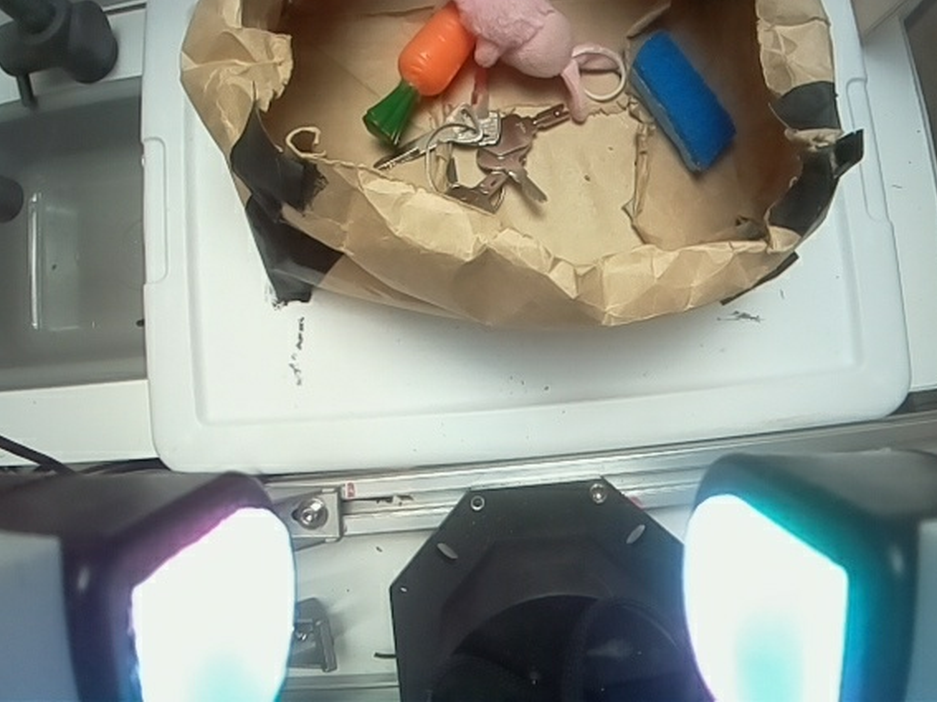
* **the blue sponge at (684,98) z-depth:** 10.8 in
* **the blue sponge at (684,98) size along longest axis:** 2.9 in
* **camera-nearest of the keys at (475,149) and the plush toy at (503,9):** the plush toy
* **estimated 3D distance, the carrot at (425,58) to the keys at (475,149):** 2.1 in
